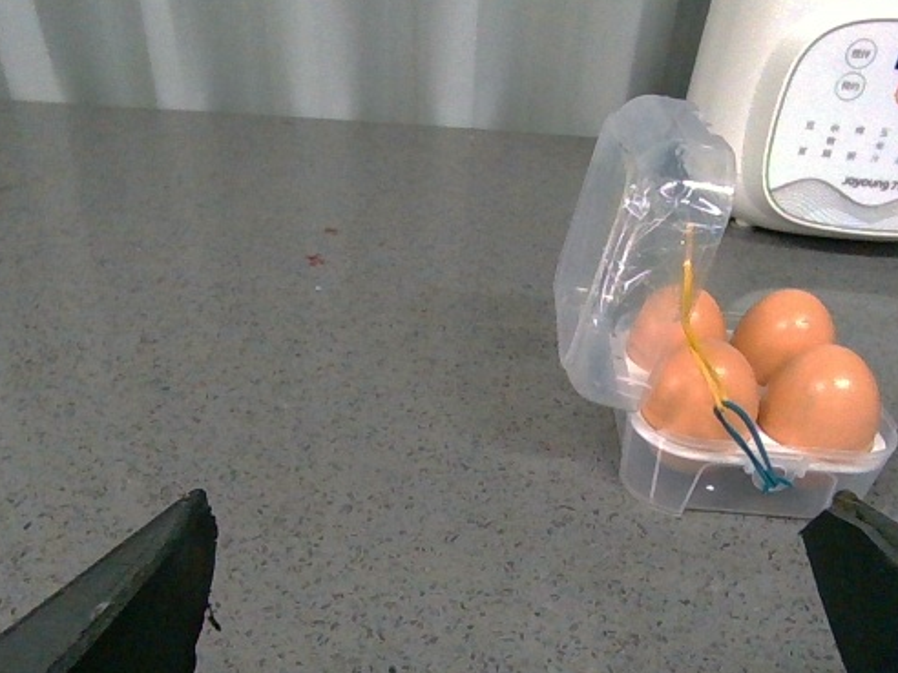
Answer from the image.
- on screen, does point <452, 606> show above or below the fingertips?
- below
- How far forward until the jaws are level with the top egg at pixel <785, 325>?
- 18.4 centimetres
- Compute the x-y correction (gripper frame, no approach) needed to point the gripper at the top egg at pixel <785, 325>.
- right: 12.9 centimetres; down: 6.3 centimetres
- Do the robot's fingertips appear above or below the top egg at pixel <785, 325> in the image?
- below
